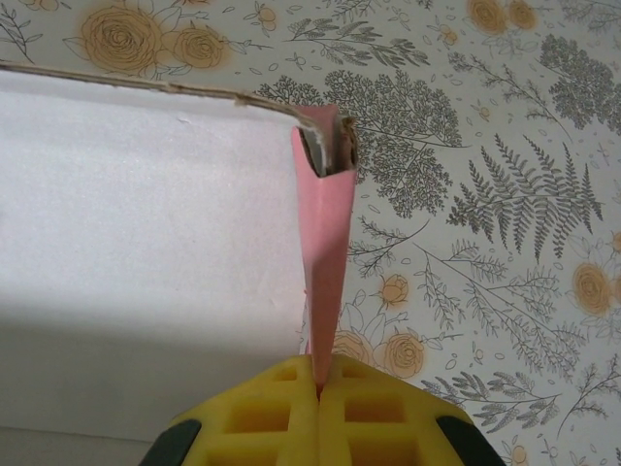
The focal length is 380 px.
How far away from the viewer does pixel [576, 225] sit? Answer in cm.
~30.0 cm
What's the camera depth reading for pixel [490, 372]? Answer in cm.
~24.6 cm
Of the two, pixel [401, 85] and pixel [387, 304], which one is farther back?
Pixel [401, 85]
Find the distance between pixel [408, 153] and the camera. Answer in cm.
~25.9 cm
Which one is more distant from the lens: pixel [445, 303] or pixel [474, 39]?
Pixel [474, 39]
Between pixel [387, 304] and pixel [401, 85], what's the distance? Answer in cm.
~15.4 cm
